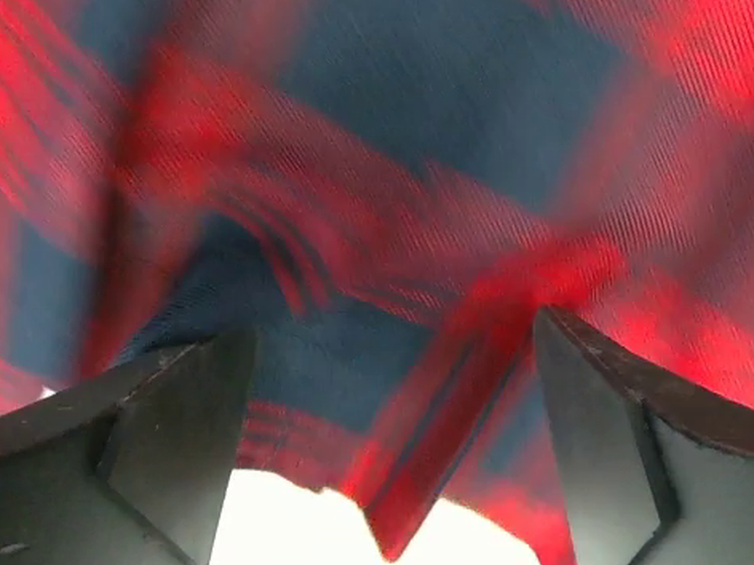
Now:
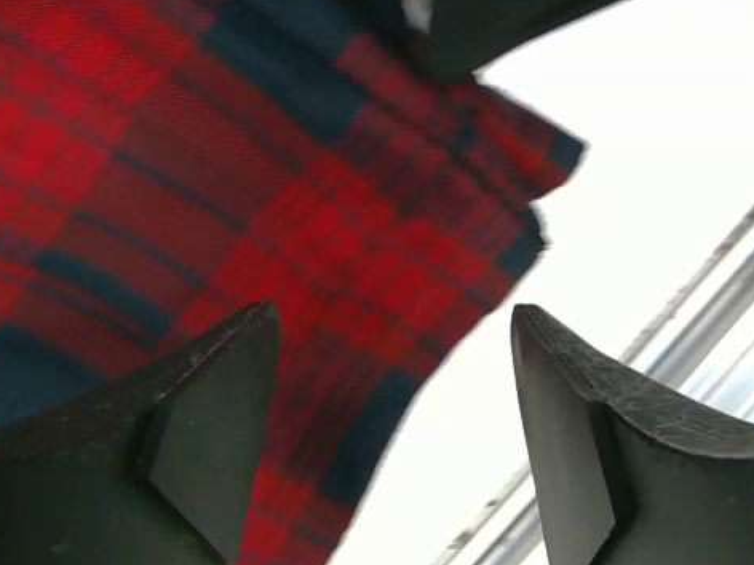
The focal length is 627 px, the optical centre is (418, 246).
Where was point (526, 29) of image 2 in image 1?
moved
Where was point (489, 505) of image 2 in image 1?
out of view
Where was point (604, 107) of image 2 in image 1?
out of view
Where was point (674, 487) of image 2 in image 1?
on the gripper
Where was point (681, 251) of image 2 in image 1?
out of view
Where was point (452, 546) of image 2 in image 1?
out of view
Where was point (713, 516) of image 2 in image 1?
on the gripper
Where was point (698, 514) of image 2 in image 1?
on the gripper
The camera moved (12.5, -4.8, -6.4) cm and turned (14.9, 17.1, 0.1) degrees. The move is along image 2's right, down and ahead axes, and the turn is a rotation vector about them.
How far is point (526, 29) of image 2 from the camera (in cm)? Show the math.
In image 1: it moved, so can't triangulate
Depth by eye ~ 15.4 cm
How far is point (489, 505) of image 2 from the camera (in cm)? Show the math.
In image 1: out of view, so can't triangulate
Depth by eye ~ 28.3 cm
